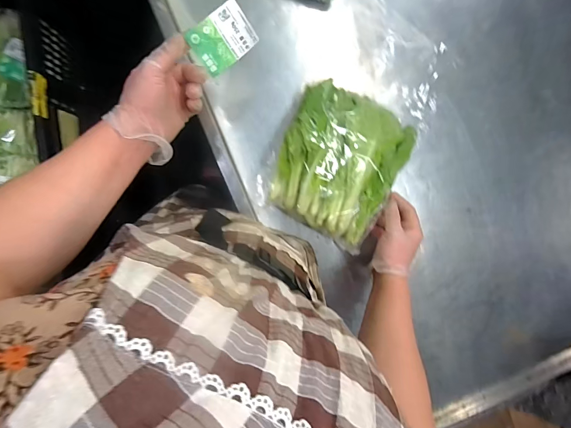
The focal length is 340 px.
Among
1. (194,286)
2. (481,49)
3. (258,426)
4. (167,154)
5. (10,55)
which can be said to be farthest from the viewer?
(10,55)

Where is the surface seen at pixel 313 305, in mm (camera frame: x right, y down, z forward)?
(29, 97, 352)

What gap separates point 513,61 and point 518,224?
29.6 centimetres

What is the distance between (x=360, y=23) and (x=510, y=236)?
47.6cm

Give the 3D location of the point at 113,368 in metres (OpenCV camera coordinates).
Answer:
(-0.082, 0.074, 0.158)

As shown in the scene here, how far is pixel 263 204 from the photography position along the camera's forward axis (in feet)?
1.854

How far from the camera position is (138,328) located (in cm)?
17.7

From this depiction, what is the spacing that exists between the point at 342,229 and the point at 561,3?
567 millimetres

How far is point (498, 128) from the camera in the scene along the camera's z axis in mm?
625

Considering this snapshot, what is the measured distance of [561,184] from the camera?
642 millimetres

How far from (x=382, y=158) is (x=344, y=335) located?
323 mm

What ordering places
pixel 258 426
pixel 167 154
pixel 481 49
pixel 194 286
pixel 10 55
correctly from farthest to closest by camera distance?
pixel 10 55, pixel 481 49, pixel 167 154, pixel 194 286, pixel 258 426

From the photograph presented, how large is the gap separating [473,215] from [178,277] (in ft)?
1.911

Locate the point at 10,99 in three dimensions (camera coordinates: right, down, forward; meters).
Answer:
(-0.582, -0.242, 0.704)

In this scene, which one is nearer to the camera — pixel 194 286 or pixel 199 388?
pixel 199 388

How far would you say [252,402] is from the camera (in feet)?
0.598

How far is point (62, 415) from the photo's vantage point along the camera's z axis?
136 millimetres

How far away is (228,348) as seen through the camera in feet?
0.664

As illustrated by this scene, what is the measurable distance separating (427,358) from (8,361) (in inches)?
25.52

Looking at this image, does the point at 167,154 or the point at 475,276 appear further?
the point at 475,276

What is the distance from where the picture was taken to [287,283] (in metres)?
0.372

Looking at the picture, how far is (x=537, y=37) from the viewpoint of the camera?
23.87 inches

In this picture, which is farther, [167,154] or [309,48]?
[309,48]
